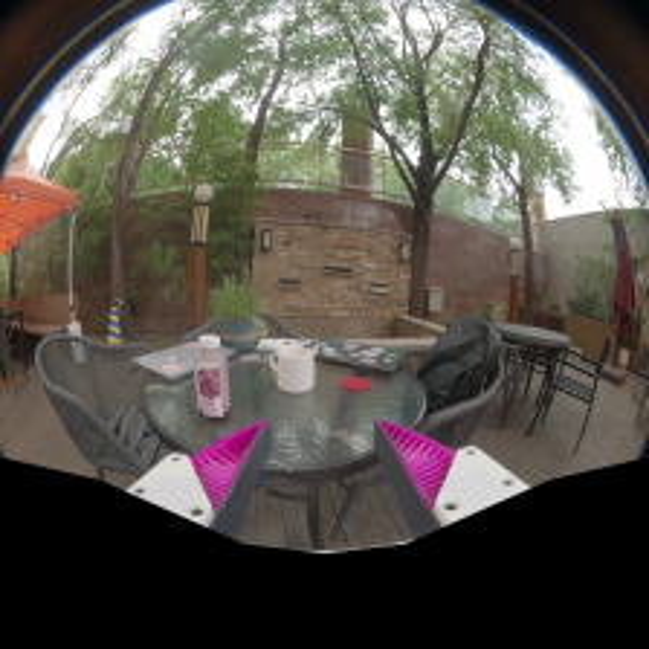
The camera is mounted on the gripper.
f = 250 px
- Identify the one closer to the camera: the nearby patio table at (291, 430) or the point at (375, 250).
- the nearby patio table at (291, 430)
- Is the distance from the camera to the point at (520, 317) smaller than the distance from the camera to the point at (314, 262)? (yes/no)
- no
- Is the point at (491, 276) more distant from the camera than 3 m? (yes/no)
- yes
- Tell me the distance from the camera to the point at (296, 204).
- 3.42 m
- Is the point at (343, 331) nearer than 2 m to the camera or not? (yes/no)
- no
